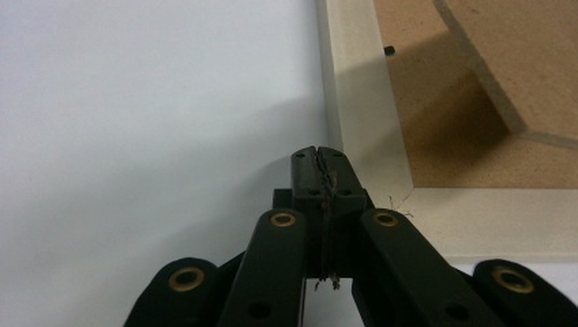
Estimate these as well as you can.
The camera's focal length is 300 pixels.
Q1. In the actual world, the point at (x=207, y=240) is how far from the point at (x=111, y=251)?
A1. 4.4 centimeters.

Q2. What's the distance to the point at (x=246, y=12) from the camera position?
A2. 19.8 centimeters.

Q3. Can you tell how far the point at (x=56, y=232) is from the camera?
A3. 13.6 centimeters.

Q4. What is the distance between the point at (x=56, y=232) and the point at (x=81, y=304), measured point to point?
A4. 3.6 centimeters.

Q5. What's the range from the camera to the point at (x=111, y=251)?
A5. 13.5 centimeters.

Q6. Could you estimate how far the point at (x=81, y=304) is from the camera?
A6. 12.6 centimeters.

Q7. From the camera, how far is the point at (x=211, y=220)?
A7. 14.3 centimeters.

